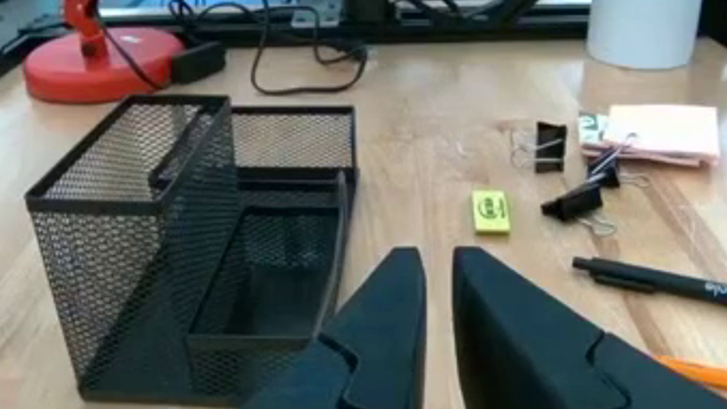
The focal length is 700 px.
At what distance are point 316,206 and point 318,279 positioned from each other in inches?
2.81

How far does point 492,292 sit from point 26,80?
611 mm

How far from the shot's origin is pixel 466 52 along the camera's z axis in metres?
0.682

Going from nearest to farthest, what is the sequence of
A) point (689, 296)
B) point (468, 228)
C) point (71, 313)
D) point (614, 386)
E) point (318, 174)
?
point (614, 386)
point (71, 313)
point (689, 296)
point (468, 228)
point (318, 174)

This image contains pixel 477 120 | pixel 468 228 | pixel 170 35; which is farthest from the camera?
pixel 170 35

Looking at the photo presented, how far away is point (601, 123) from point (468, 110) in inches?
4.07

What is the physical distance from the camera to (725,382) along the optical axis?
295mm

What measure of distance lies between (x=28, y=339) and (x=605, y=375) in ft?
1.078

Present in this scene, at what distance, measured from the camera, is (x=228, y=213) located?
0.352 metres

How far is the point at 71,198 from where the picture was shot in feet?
0.911

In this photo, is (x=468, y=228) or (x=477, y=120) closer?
(x=468, y=228)

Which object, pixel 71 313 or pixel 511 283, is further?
pixel 71 313

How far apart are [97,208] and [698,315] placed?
0.274 m

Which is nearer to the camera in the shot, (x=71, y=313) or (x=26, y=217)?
(x=71, y=313)

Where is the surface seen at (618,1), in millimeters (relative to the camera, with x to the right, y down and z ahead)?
(229, -183, 610)

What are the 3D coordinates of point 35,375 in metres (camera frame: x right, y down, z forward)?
(-0.146, 0.076, 0.315)

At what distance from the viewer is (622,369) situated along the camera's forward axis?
6.8cm

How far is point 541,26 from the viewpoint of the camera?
699 mm

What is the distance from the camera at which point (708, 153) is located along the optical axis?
45.2 cm

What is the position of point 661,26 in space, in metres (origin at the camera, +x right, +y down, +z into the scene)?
(0.265, -0.159, 0.604)

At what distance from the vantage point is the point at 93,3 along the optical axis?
0.583 metres

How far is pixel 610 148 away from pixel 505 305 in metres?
0.420

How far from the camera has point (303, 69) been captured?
2.128ft
